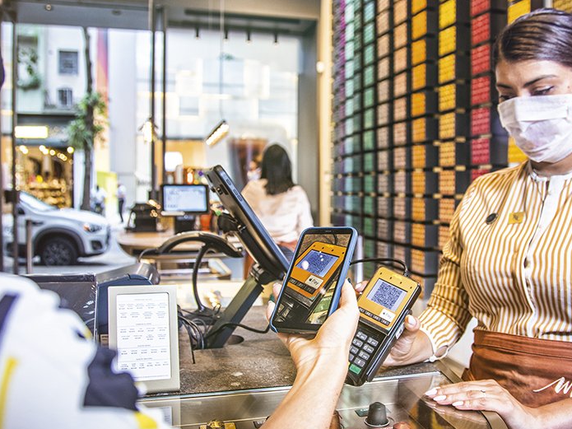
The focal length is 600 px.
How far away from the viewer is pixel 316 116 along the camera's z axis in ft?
27.7

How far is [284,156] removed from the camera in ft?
16.6

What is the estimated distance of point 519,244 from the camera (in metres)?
1.35

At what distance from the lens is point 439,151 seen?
15.9 feet

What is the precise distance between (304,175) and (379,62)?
2.89 m

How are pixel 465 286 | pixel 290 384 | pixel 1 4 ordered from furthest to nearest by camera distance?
pixel 465 286
pixel 290 384
pixel 1 4

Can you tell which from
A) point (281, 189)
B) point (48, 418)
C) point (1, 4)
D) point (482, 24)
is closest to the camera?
point (48, 418)

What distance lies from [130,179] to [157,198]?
1.93 feet

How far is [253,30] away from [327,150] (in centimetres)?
208

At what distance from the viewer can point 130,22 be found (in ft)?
26.5

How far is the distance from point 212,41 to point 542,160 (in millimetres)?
7693

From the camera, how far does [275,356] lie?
1481mm

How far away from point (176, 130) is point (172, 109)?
30cm

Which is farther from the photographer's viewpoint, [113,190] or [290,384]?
[113,190]

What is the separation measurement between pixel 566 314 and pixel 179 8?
7611 millimetres

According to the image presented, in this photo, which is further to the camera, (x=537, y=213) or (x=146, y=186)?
(x=146, y=186)

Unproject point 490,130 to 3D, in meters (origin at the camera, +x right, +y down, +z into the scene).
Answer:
(1.41, -0.58, 4.04)

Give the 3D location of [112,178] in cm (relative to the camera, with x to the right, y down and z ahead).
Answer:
(-234, -49, 828)

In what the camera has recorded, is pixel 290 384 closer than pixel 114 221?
Yes

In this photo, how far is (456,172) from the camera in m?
4.48

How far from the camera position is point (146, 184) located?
8.28 metres

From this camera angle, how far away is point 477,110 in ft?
13.8

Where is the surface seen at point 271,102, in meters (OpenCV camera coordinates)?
(-0.22, -1.68, 8.99)
